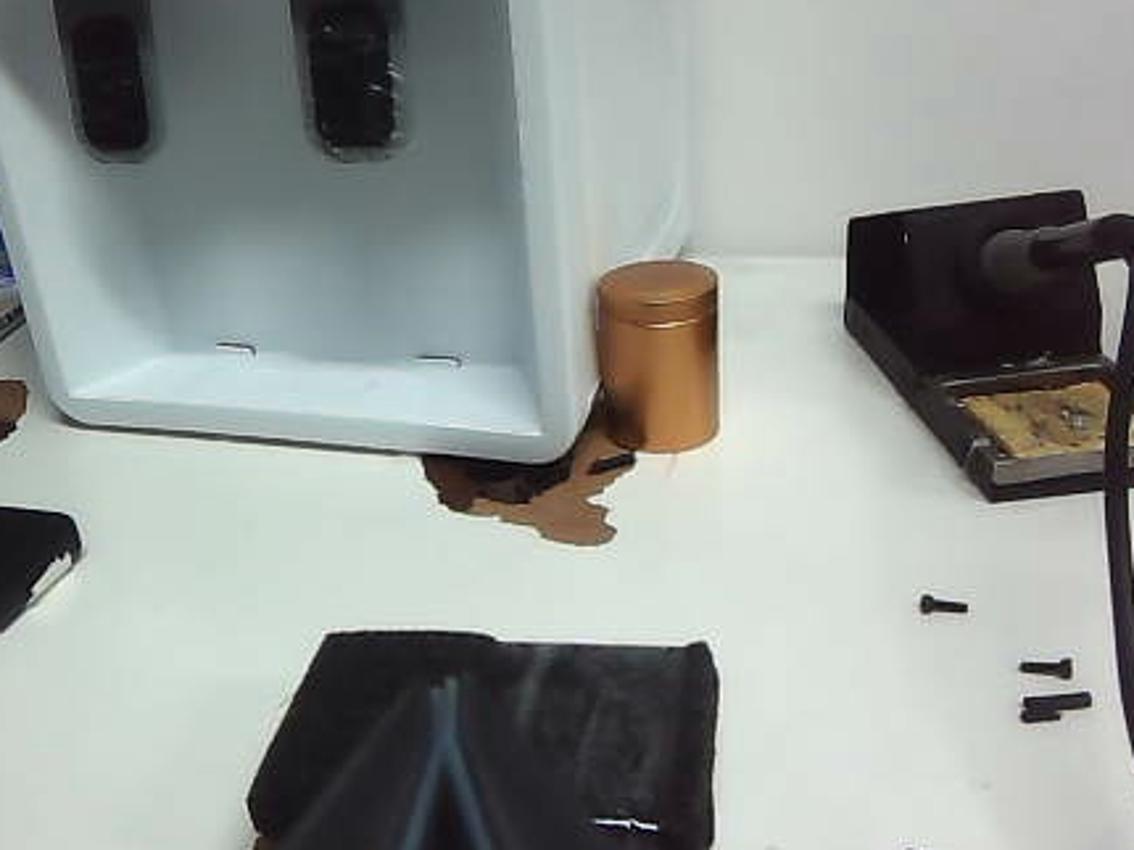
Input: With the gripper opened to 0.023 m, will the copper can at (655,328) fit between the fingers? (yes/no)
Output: No
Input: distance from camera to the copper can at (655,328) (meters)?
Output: 0.452 m, roughly.
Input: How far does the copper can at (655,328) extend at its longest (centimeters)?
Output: I'd guess 7.4 cm.
